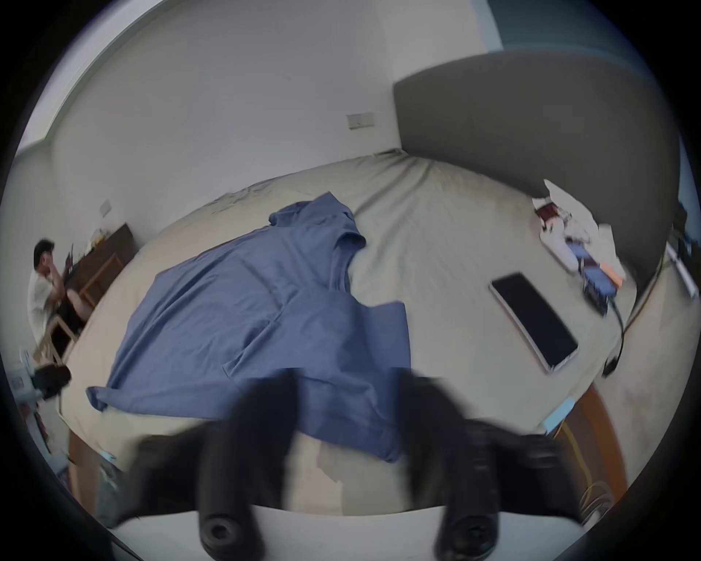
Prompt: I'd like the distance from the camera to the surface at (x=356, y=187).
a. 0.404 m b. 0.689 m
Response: b

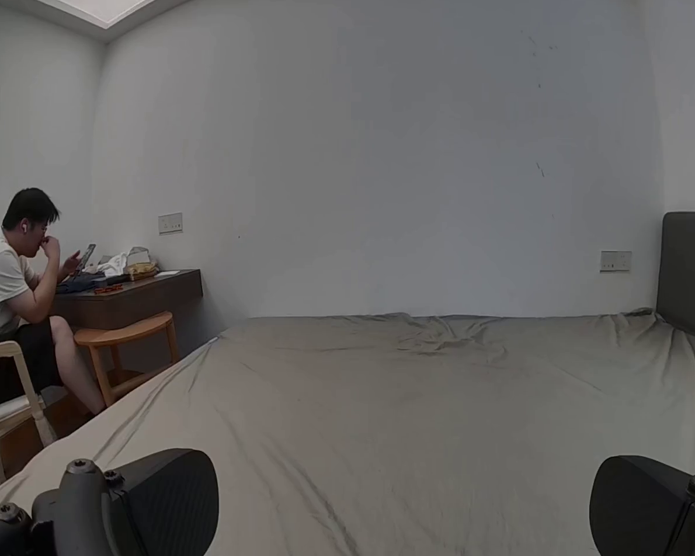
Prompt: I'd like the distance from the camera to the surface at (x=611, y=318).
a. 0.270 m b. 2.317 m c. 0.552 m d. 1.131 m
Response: d

